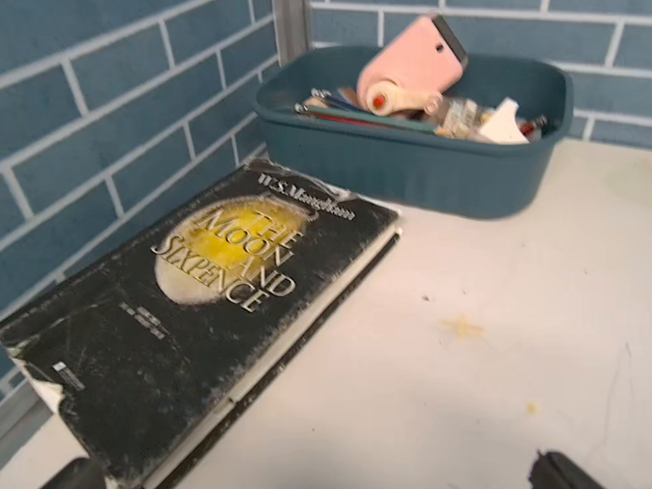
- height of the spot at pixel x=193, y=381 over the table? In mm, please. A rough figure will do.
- 18 mm
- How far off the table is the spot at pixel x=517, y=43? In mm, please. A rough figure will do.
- 63 mm
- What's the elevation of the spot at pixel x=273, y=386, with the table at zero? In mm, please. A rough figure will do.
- 0 mm
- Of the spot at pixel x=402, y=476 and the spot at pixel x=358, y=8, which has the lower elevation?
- the spot at pixel x=402, y=476
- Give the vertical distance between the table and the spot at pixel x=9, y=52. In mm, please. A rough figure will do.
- 139 mm
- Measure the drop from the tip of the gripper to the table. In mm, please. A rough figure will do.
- 115 mm
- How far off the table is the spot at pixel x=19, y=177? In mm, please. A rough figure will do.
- 73 mm
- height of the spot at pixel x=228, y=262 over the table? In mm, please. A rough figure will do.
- 18 mm
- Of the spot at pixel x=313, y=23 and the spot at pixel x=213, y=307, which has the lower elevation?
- the spot at pixel x=213, y=307
